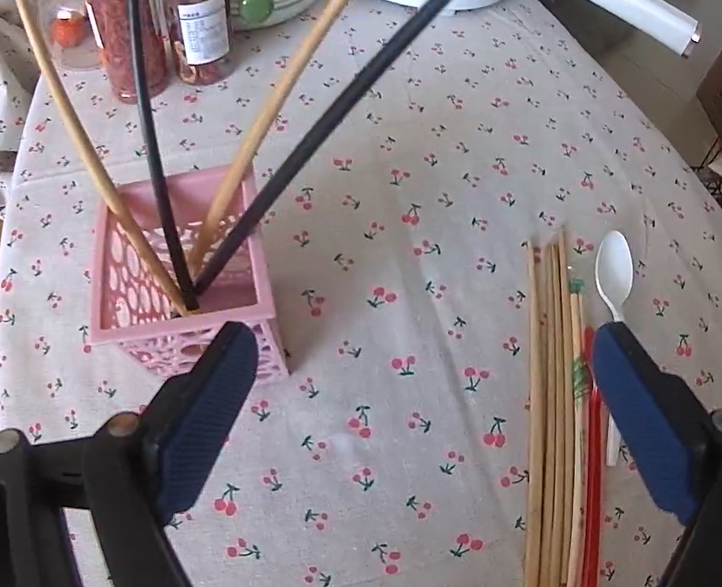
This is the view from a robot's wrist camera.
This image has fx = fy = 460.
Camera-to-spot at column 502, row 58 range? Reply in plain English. Depth: 379mm.
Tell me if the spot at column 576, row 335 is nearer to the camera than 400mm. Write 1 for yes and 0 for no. 1
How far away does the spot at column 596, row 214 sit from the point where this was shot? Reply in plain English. Roughly 303mm from the viewpoint.
